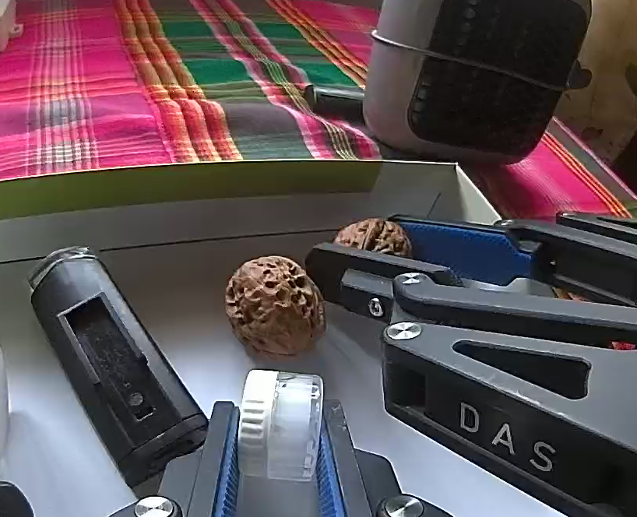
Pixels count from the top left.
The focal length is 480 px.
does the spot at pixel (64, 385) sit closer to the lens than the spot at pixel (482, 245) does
yes
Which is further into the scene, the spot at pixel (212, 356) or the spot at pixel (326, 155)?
The spot at pixel (326, 155) sits farther back.
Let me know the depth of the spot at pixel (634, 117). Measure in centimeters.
69.2 cm.
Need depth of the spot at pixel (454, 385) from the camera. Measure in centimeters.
I'd estimate 7.8 cm.
